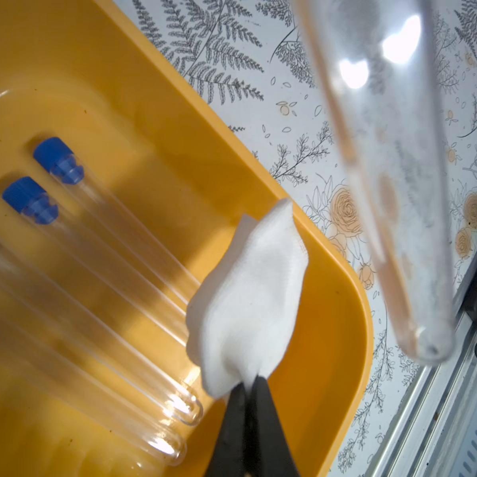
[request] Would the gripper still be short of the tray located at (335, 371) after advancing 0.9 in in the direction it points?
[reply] Yes
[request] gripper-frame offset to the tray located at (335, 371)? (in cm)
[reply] 5.1 cm right, 4.4 cm down and 4.1 cm forward
